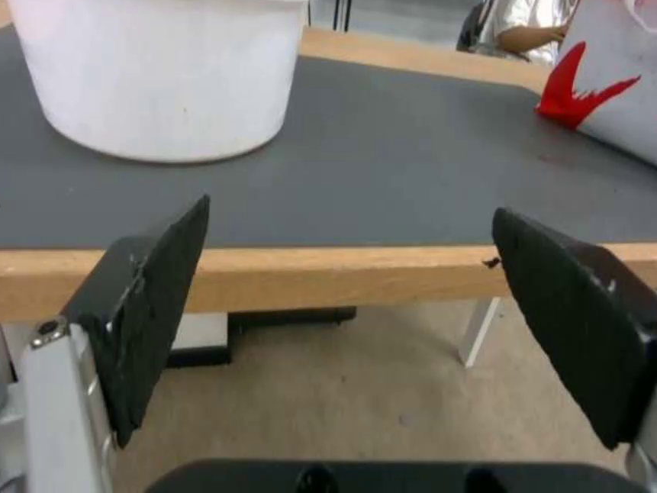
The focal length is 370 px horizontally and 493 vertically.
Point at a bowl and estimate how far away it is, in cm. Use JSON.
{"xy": [153, 59], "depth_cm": 23.1}
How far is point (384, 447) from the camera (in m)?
1.059
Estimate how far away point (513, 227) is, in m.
0.114
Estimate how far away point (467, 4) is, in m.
3.239
